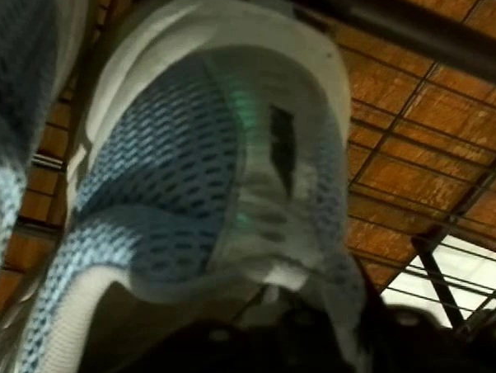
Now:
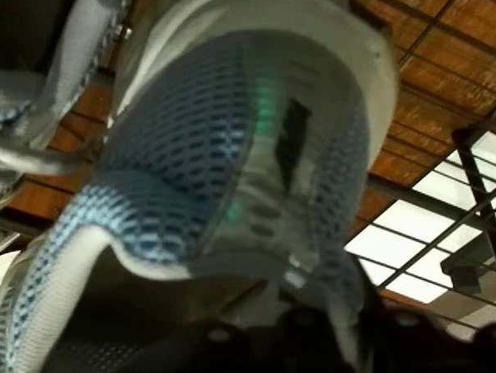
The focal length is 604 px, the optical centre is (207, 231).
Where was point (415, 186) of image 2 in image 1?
[383, 292]
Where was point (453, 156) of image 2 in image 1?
[416, 262]
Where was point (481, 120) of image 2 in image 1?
[439, 224]
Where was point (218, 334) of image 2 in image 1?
on the gripper
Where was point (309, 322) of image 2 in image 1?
on the gripper
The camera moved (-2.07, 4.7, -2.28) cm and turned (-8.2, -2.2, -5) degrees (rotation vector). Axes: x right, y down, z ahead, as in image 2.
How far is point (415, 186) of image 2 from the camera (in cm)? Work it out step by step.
In image 1: (383, 292)
Lens distortion: small
With the camera's turn undone = (383, 292) rotated by (8.2, 2.2, 5) degrees = (405, 222)
Disparity in y = 222 − 186 = 36 px
Pixels from centre = 222 − 231 = -9 px
Depth = (focal length × move down − pixels from centre × move ahead) / disparity = (604 × 4.7 − (-9) × (-2.28)) / 36 = (2838.8 − 20.52) / 36 = 2818.28 / 36 = 78.3 cm
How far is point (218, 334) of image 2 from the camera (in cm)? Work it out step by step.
In image 1: it moves with the camera, so can't triangulate
Estimated depth ≈ 11.9 cm
